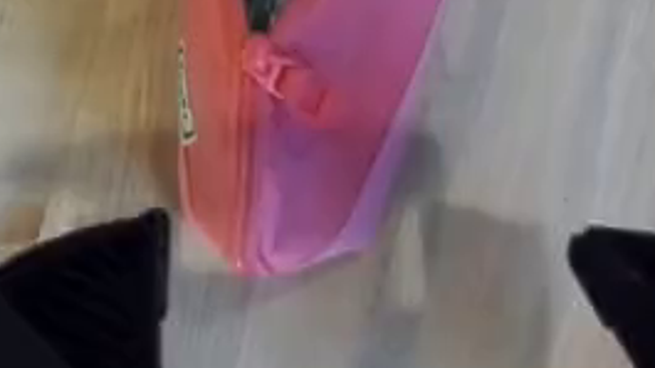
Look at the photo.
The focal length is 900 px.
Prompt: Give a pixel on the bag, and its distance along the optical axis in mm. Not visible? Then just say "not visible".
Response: (339,28), 302 mm

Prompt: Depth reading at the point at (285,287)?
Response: 368 mm, roughly.

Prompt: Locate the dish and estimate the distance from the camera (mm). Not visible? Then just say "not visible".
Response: not visible

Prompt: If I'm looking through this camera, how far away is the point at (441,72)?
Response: Around 381 mm.

